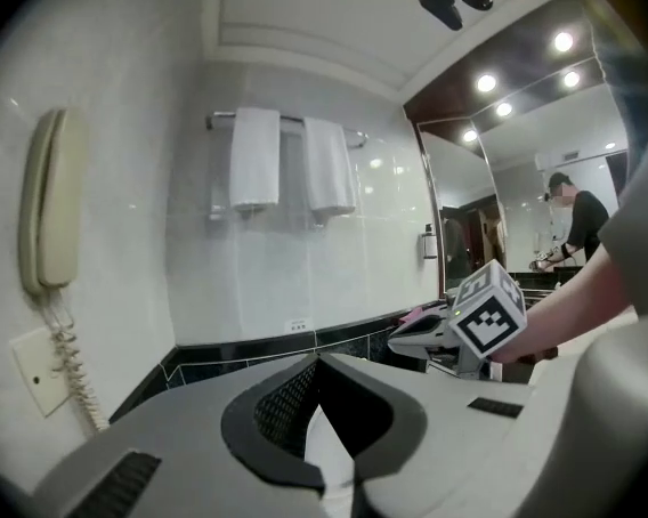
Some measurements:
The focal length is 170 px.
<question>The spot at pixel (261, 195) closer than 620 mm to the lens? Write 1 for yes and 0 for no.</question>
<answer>1</answer>
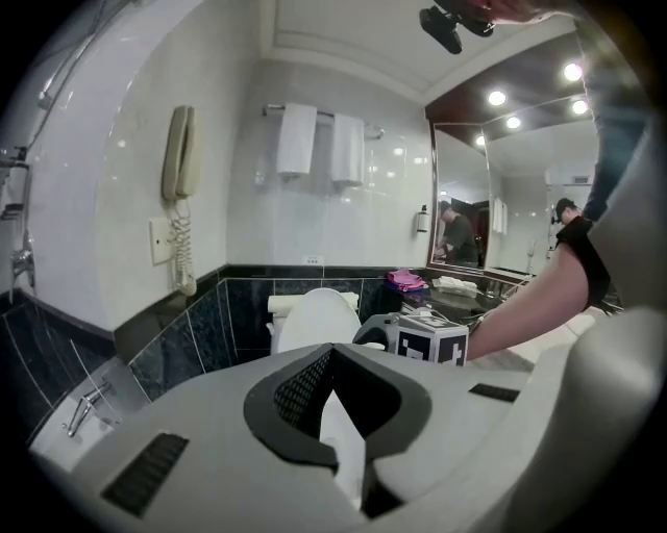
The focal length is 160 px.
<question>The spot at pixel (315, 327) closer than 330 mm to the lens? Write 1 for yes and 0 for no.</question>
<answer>0</answer>
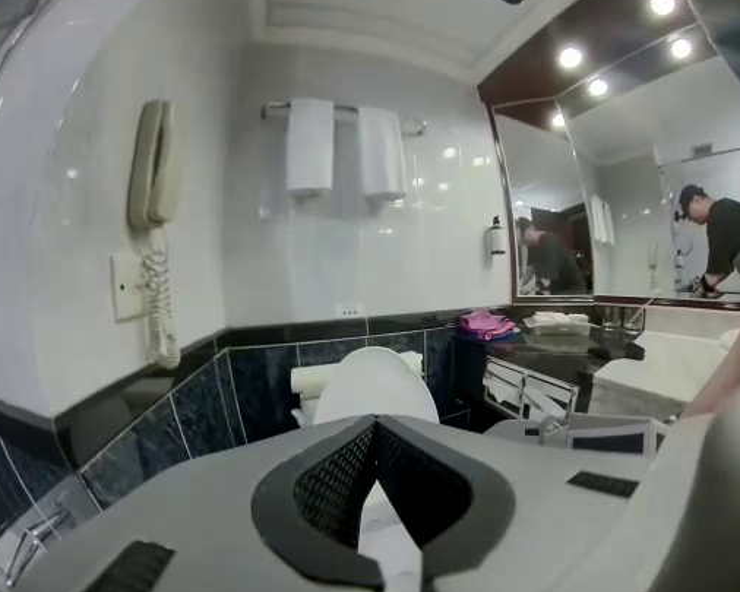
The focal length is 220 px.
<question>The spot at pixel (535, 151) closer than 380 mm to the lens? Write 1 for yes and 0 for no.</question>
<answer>0</answer>
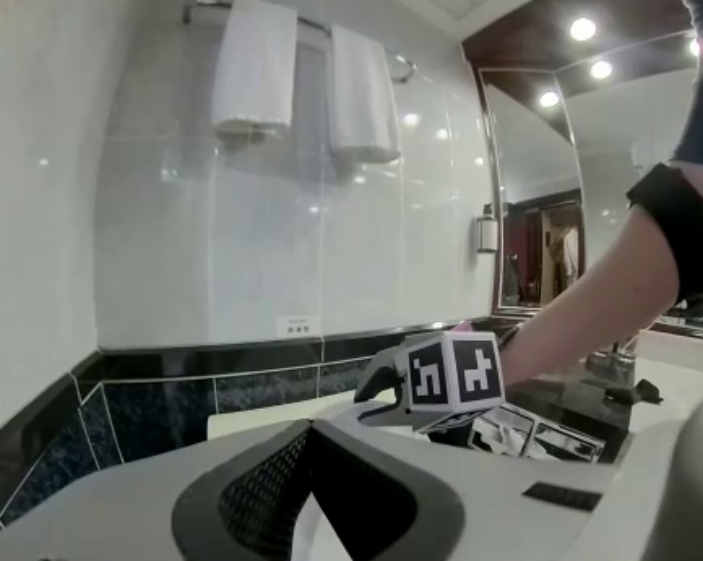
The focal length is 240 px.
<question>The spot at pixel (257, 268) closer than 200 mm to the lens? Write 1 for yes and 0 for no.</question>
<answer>0</answer>
